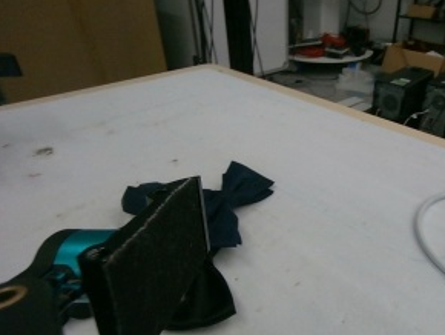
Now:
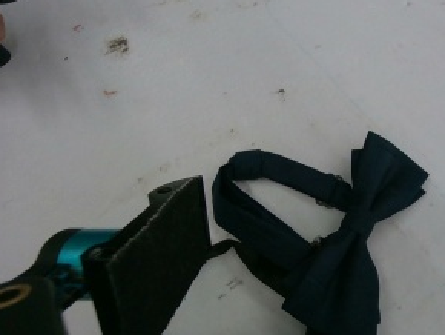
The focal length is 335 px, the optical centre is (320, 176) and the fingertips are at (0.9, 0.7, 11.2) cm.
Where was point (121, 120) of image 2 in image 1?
[44, 187]
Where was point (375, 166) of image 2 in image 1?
[235, 176]
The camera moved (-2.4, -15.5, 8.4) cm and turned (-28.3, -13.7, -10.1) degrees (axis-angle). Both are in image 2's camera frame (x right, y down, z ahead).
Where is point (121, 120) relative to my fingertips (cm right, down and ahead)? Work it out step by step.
In image 1: (44, 187)
Lens distortion: small
With the camera's turn undone = (44, 187) rotated by (28.3, 13.7, 10.1) degrees = (148, -22)
Parallax in y = -22 - 120 = -142 px
Pixels from centre = -22 - 176 = -198 px
Depth = (focal length * move down - pixels from centre * move ahead) / parallax = (335 * (-15.5) - (-198) * 8.4) / (-142) = (-5192.5 - (-1663.2)) / (-142) = -3529.3 / (-142) = 24.9 cm
Right of the camera = (x - centre x) * depth / focal length = (121 - 320) * 24.9 / 335 = -14.8 cm
Down from the camera = (y - centre y) * depth / focal length = (120 - 176) * 24.9 / 335 = -4.2 cm
Offset = (right, down, depth) - fingertips = (-14.8, -4.2, 24.9) - (0.9, 0.7, 11.2) = (-15.7, -4.9, 13.7) cm
Between the fingers? no
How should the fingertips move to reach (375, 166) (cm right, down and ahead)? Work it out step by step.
In image 1: (235, 176)
Lens distortion: small
With the camera's turn undone = (235, 176) rotated by (28.3, 13.7, 10.1) degrees = (330, -11)
Parallax in y = -11 - 166 = -177 px
Pixels from centre = -11 - 176 = -187 px
Depth = (focal length * move down - pixels from centre * move ahead) / parallax = (335 * (-15.5) - (-187) * 8.4) / (-177) = (-5192.5 - (-1570.8)) / (-177) = -3621.7 / (-177) = 20.5 cm
Right of the camera = (x - centre x) * depth / focal length = (375 - 320) * 20.5 / 335 = 3.4 cm
Down from the camera = (y - centre y) * depth / focal length = (166 - 176) * 20.5 / 335 = -0.6 cm
Offset = (right, down, depth) - fingertips = (3.4, -0.6, 20.5) - (0.9, 0.7, 11.2) = (2.5, -1.3, 9.3) cm
Between the fingers? no
